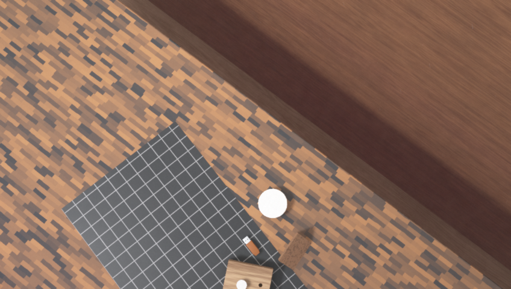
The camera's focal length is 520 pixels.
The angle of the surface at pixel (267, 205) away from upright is 90 degrees.
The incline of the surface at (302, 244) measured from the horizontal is 50 degrees.
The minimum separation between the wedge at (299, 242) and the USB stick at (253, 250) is 4 cm.
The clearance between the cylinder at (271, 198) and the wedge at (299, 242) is 5 cm.
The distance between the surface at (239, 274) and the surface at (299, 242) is 13 cm.
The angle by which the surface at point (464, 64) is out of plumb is 0 degrees.
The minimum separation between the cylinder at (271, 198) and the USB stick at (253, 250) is 5 cm.
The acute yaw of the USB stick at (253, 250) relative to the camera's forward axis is 38 degrees.
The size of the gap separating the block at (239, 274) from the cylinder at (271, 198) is 10 cm.
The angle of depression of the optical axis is 82 degrees.
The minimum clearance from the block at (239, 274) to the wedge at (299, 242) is 2 cm.
